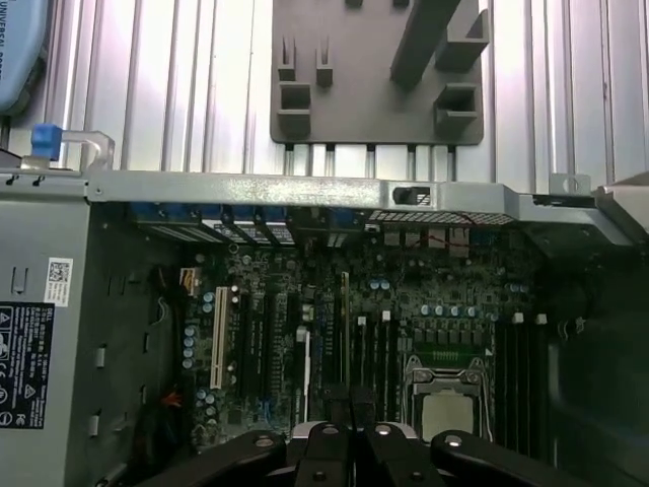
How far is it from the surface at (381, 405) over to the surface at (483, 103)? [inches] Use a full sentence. The vector from the surface at (381, 405) to the surface at (483, 103) has a length of 12.0 in.
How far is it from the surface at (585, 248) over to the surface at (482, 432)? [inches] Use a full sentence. The vector from the surface at (585, 248) to the surface at (482, 432) has a length of 7.1 in.
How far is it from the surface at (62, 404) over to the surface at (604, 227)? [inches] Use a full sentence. The vector from the surface at (62, 404) to the surface at (604, 227) has a length of 12.3 in.
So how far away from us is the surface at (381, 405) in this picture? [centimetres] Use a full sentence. Along the camera's viewing axis, the surface at (381, 405) is 34.7 cm out.
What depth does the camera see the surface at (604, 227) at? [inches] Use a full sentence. Looking through the camera, the surface at (604, 227) is about 9.0 in away.
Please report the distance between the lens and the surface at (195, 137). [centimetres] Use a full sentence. The camera is separated from the surface at (195, 137) by 39.1 cm.
